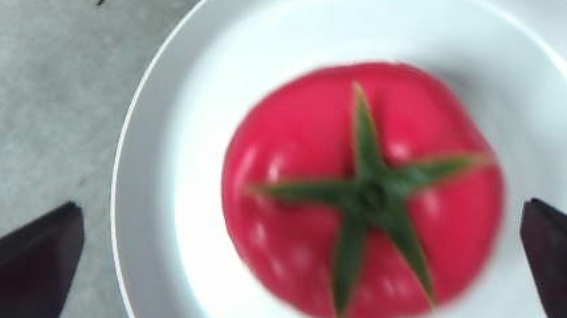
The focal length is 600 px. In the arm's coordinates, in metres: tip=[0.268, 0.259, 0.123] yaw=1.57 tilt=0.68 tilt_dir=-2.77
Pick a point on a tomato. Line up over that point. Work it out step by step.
Tomato: pixel (363, 190)
Where the gripper would land: (335, 222)
Gap right in the picture ≈ 0.007 m
Gap up in the picture ≈ 0.007 m
Picture right, in the arm's axes = (cos(yaw), sin(yaw)) = (cos(1.57), sin(1.57)) = (0.001, 1.000)
Picture up, in the arm's axes = (-sin(yaw), cos(yaw)) = (-1.000, 0.001)
Move = gap right × picture right + gap up × picture up = 0.007 × (0.001, 1.000) + 0.007 × (-1.000, 0.001) = (-0.007, 0.007) m
Target = tip + move = (0.268, 0.259) + (-0.007, 0.007) = (0.261, 0.266) m
Distance to move = √((-0.007)² + 0.007²) = 0.010 m
Already lined up (within 0.02 m)? 0.010 < 0.02, so yes
